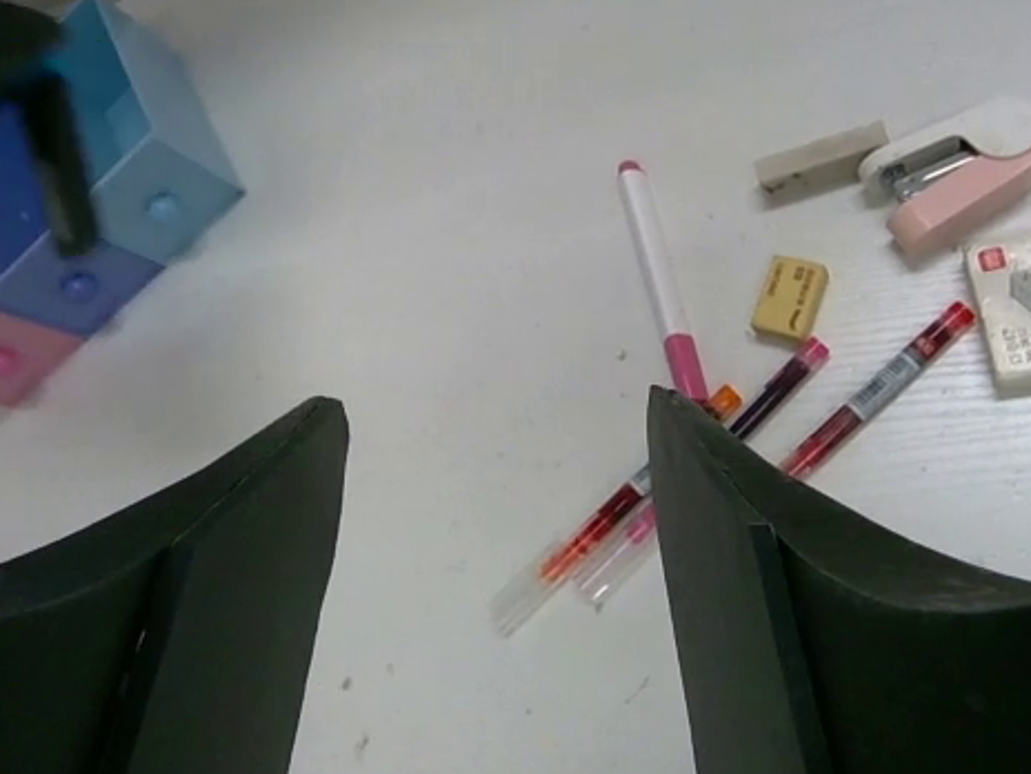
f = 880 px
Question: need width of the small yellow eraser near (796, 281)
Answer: The small yellow eraser near (796, 281) has a width of 2.3 centimetres.

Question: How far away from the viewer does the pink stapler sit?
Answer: Along the camera's viewing axis, the pink stapler is 33.1 centimetres out.

